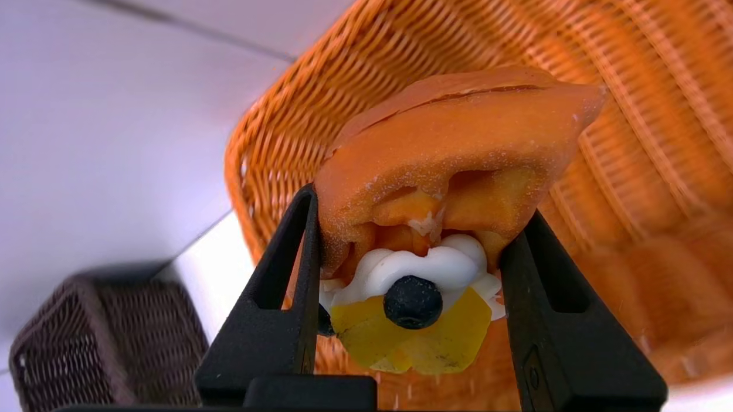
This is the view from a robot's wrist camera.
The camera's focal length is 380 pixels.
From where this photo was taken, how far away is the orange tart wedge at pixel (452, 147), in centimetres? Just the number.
8.6
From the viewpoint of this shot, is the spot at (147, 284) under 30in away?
yes
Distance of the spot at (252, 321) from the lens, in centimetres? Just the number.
8.1
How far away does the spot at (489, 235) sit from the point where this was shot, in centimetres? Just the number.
9.9
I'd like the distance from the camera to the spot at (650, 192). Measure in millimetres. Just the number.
182
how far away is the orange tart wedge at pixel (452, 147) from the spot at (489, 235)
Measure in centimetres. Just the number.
2.8
